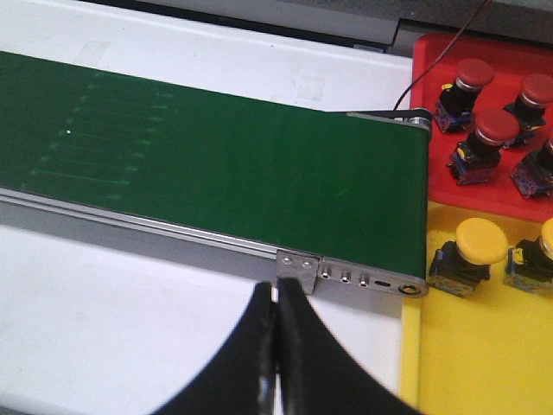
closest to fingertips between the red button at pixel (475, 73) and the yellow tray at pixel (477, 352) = The yellow tray.
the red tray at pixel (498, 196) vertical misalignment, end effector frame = 8 cm down.
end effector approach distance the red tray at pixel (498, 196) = 31 cm.
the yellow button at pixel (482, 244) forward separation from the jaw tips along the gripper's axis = 19 cm.
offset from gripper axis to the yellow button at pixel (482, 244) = 15 cm to the right, then 7 cm down.
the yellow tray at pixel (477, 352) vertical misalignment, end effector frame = 17 cm down.
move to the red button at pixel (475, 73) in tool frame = 19 cm to the right, then 4 cm up, then 34 cm forward.
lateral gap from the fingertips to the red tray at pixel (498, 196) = 22 cm to the right.
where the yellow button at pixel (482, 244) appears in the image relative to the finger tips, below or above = Above.
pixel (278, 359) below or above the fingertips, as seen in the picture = Below.
